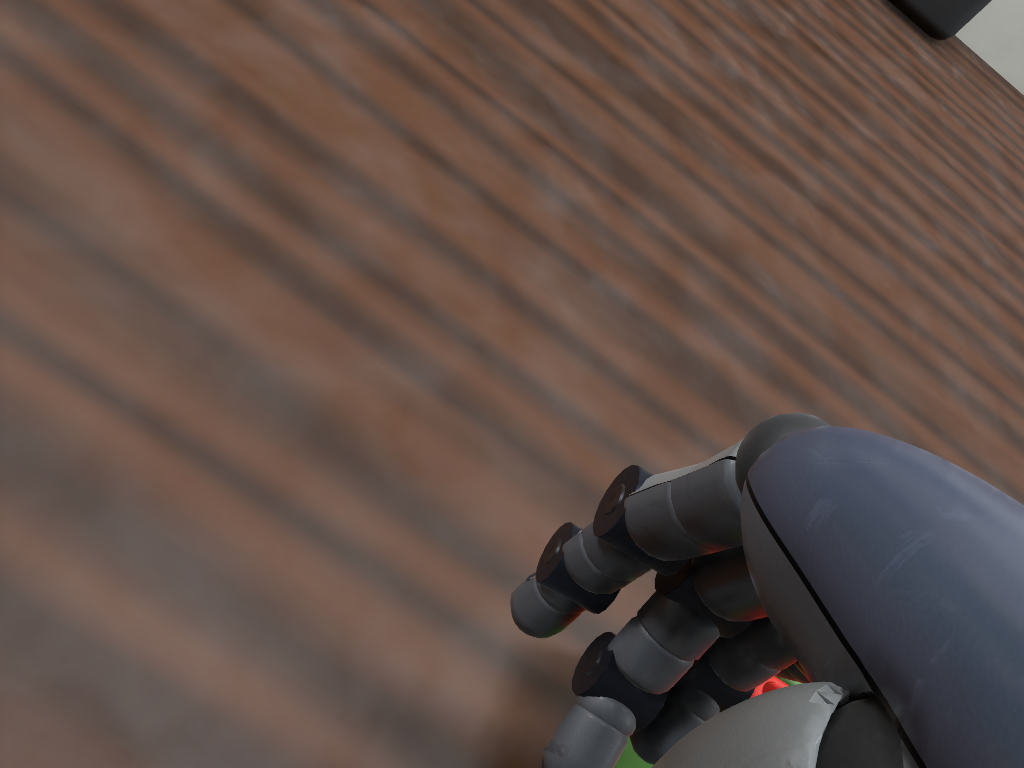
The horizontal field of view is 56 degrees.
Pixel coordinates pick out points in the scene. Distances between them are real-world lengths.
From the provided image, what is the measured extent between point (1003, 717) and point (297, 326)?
0.317m

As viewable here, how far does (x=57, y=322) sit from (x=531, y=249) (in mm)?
229

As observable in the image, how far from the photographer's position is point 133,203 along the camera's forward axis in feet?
1.171

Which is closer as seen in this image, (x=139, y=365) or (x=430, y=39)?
(x=139, y=365)

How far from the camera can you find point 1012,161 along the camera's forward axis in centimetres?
100.2

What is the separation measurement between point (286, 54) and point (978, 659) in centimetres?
43.4

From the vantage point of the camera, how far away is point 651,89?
639 mm

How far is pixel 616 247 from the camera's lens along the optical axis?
51.5 cm

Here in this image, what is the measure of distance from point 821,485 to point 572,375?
1.057 ft

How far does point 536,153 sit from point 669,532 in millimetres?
389

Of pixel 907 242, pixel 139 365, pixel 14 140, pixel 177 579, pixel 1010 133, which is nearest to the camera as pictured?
pixel 177 579

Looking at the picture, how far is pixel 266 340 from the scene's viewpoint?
356 mm

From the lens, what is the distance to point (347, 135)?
0.445 metres

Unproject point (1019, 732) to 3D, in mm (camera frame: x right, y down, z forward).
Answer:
(41, 28, 78)

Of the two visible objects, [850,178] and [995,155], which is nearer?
[850,178]

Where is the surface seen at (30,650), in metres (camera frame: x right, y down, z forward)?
(-0.129, 0.071, 0.258)

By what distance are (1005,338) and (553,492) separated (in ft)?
1.652

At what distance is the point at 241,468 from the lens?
12.66 inches

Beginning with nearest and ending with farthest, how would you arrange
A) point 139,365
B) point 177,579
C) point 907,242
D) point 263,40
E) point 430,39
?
point 177,579
point 139,365
point 263,40
point 430,39
point 907,242

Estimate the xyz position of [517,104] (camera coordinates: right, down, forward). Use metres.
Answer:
(0.003, -0.156, 0.539)

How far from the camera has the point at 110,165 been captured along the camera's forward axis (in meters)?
0.361

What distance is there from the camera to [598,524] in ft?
0.603
